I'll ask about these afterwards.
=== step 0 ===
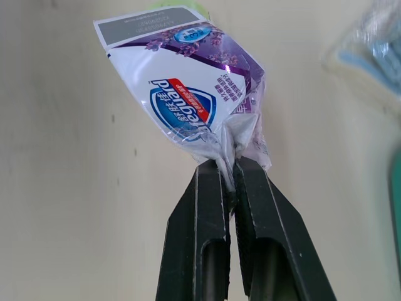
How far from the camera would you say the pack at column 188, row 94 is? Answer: Approx. 10.3 cm
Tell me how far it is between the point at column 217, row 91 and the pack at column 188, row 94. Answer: Approx. 1.2 cm
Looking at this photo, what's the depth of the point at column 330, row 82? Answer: Approx. 23.8 cm
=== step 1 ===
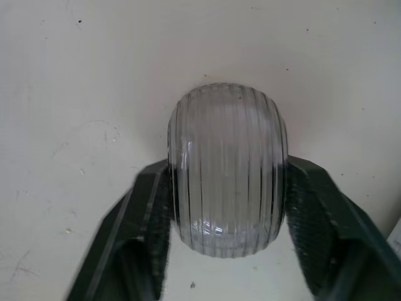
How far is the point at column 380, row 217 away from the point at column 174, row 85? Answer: Approx. 10.9 cm
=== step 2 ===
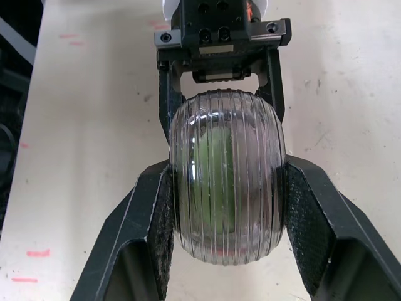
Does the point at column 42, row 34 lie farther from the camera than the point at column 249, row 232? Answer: Yes
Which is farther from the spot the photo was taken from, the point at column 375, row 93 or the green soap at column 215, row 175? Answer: The point at column 375, row 93
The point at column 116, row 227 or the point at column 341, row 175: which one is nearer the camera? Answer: The point at column 116, row 227
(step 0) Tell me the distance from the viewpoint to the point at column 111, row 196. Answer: Approx. 16.1 cm
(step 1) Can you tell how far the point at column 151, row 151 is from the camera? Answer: Approx. 10.0 cm
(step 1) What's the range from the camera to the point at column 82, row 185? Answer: Approx. 10.7 cm
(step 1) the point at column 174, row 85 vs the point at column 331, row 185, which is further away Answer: The point at column 174, row 85
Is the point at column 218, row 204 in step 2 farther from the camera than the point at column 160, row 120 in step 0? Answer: No
